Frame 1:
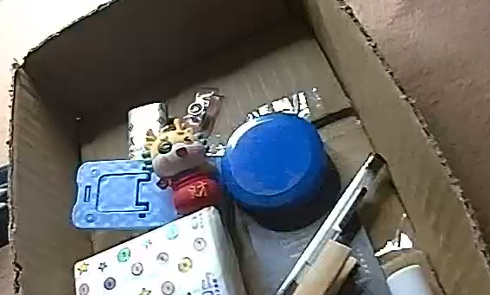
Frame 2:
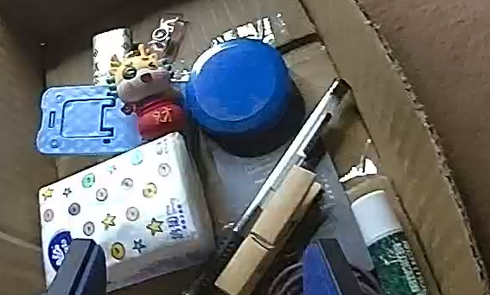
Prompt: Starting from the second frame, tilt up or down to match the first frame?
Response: up

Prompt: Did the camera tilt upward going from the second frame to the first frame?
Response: yes

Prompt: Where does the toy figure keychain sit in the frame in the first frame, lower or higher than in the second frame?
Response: lower

